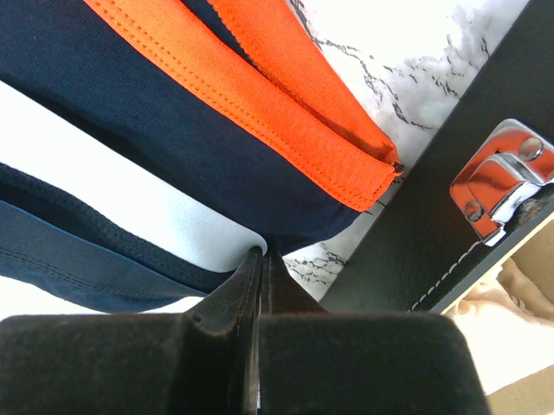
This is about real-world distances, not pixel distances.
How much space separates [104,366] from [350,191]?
93 millimetres

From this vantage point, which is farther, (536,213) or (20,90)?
(20,90)

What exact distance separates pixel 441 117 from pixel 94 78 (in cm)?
11.1

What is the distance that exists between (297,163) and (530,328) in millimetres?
98

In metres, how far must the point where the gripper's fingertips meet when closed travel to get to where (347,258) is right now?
0.04

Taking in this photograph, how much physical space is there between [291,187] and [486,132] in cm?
6.3

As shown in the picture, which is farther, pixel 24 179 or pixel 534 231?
pixel 24 179

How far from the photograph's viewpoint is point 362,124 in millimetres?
111

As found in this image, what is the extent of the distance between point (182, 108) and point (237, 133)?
0.061 feet

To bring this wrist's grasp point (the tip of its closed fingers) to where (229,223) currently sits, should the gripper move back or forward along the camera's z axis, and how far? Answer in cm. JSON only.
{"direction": "back", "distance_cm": 2.0}

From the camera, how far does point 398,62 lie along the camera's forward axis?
10.3 centimetres

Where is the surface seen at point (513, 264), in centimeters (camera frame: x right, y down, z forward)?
(10.2, 2.4, 14.6)

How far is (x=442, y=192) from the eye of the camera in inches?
4.28

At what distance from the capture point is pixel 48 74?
9.7cm

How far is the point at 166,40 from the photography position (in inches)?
3.59

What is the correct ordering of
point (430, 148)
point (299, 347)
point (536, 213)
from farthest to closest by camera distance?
point (430, 148)
point (536, 213)
point (299, 347)

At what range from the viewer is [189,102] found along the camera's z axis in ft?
0.34

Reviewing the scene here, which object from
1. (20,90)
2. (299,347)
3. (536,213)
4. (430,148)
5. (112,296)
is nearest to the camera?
(299,347)

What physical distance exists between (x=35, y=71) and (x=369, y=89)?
100 millimetres

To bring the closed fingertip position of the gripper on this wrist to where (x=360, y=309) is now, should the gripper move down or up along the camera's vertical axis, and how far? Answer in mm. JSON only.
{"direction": "down", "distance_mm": 22}

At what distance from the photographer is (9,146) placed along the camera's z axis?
107 millimetres

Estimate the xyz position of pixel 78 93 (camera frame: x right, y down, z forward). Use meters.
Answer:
(-0.060, -0.034, 0.100)

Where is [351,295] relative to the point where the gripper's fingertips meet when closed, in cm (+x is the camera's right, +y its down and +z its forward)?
(3.8, 1.9, 0.2)

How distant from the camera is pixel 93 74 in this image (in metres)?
0.10

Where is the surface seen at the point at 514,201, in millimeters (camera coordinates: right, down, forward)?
(55, -2, 79)

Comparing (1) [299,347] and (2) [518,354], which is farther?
(2) [518,354]

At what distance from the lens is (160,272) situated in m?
0.14
